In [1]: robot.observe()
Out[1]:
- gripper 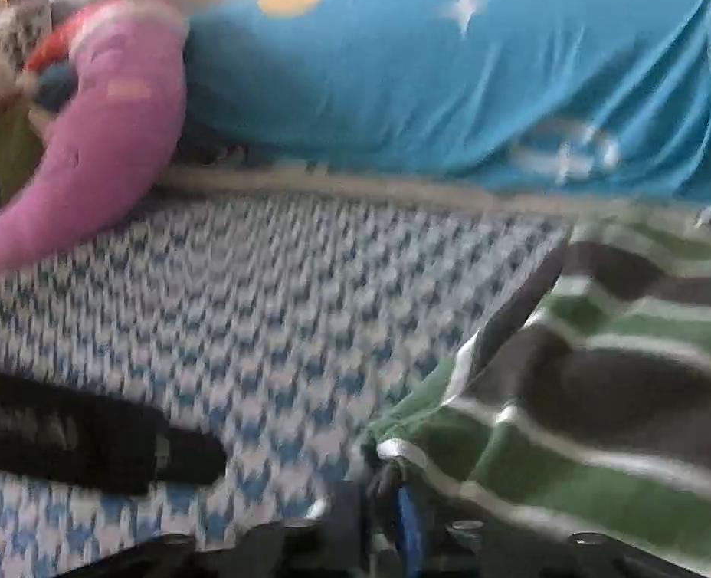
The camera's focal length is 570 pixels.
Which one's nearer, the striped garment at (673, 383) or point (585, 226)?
Of the striped garment at (673, 383) and point (585, 226), the lower depth value goes to the striped garment at (673, 383).

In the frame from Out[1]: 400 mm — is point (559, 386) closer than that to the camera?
yes

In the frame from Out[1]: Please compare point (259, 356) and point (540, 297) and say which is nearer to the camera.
From the camera's viewpoint, the closer of point (259, 356) and point (540, 297) is point (540, 297).

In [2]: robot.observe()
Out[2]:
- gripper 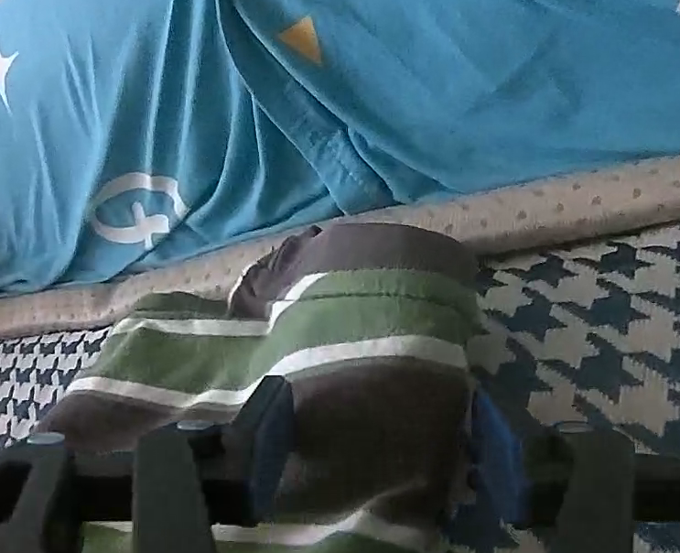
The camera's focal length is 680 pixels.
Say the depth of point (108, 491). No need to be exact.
The camera's distance to point (108, 491) comes out to 86 mm.

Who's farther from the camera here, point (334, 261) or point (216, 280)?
Between point (334, 261) and point (216, 280), the one lying at greater depth is point (216, 280).

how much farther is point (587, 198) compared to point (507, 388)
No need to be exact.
Point (587, 198) is farther from the camera than point (507, 388) by 27 mm.

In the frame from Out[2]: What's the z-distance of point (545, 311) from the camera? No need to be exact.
The camera is separated from point (545, 311) by 192 mm.

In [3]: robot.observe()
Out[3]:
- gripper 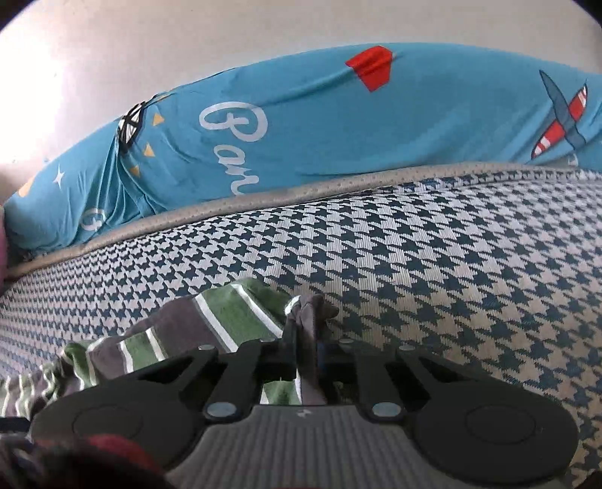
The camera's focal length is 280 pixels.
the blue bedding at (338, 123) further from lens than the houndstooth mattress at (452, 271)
yes

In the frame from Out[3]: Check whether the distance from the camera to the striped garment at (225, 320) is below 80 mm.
no

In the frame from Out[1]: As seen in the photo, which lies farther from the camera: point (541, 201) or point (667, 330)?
Of point (541, 201) and point (667, 330), the one farther from the camera is point (541, 201).

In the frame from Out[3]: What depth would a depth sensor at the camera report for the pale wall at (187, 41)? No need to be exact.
The estimated depth of the pale wall at (187, 41) from the camera is 298 mm.

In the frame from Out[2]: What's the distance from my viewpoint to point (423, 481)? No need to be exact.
The depth at point (423, 481) is 150 mm.

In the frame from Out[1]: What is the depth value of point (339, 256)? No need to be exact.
The estimated depth of point (339, 256) from the camera is 350 mm.

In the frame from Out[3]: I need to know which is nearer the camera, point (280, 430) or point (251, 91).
In the depth comparison of point (280, 430) and point (251, 91), the closer one is point (280, 430).

